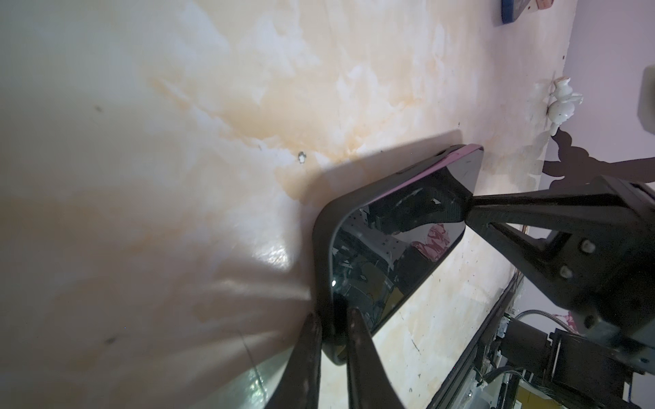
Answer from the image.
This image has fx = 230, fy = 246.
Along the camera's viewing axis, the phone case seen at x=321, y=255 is 3.3 inches out.
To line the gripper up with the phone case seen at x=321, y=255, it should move 0.1 inches to the left and 1.3 inches up.
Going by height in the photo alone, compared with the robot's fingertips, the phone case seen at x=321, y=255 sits higher.
